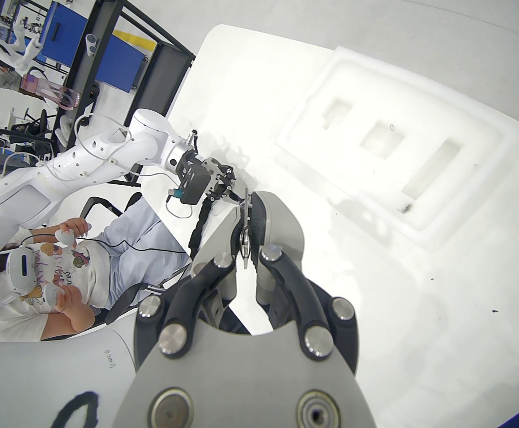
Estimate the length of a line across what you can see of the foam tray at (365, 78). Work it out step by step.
Physical span ≈ 21.3 cm
Edges: (361, 204), (440, 84)
Apparent span = √((440 - 361)² + (204 - 84)²) = 144 px
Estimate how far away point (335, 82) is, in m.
0.343
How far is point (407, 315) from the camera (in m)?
0.300
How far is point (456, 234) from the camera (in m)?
0.273
